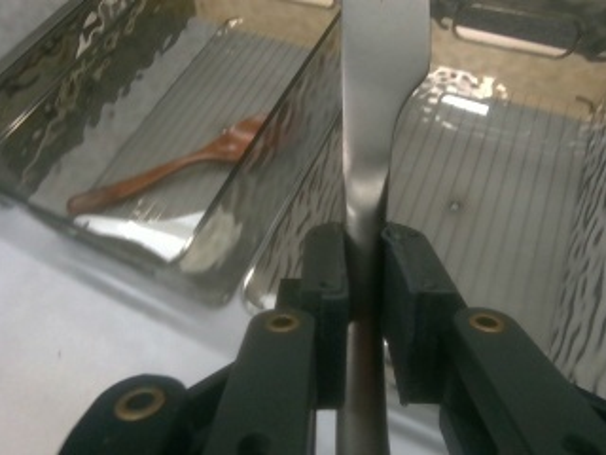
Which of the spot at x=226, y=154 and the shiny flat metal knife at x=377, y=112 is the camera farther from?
the spot at x=226, y=154
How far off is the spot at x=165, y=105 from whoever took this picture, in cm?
35.6 centimetres
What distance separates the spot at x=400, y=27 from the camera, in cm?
8.7 centimetres
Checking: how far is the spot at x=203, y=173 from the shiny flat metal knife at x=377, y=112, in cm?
24.9 centimetres
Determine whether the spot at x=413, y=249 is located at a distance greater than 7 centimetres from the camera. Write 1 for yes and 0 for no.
1
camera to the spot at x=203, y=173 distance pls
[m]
0.318 metres
